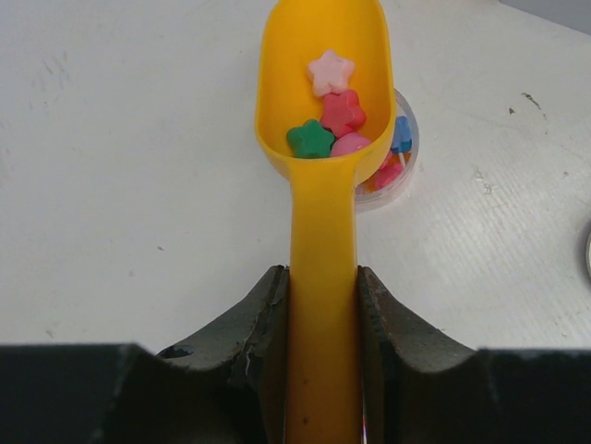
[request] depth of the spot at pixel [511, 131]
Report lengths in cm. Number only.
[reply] 28.7
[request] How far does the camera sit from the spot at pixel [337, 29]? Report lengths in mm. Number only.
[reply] 199
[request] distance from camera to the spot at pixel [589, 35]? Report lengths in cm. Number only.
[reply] 27.7
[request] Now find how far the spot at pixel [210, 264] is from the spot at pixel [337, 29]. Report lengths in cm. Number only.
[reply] 21.6
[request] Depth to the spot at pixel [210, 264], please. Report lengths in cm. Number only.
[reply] 34.4
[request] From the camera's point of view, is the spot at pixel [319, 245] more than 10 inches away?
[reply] no
